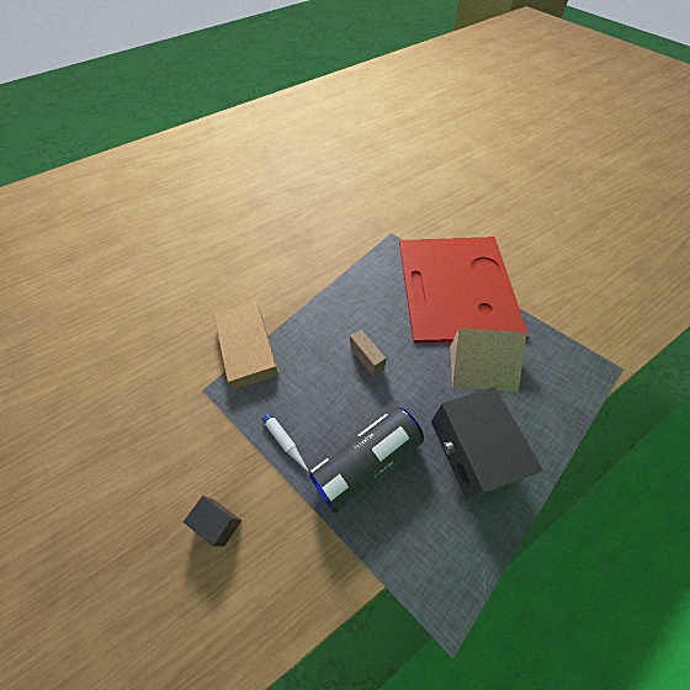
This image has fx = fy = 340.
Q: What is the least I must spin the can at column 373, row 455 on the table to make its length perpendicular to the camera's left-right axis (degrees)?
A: 56°.
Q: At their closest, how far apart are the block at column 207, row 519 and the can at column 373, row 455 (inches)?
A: 4 inches.
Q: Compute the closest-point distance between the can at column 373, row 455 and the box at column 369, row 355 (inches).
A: 2 inches.
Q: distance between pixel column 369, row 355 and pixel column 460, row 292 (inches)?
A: 8 inches.
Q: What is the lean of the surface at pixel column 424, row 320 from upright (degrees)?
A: 90°.
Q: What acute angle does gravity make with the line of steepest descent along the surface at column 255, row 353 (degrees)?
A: 90°.
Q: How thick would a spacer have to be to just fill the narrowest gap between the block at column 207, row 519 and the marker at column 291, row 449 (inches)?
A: 3 inches.
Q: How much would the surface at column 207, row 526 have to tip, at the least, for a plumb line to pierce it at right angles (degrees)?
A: 0°.
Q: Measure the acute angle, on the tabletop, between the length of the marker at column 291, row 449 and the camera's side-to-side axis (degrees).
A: 50°.
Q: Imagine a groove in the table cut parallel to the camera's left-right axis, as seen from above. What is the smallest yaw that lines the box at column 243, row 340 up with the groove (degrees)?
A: 70°.
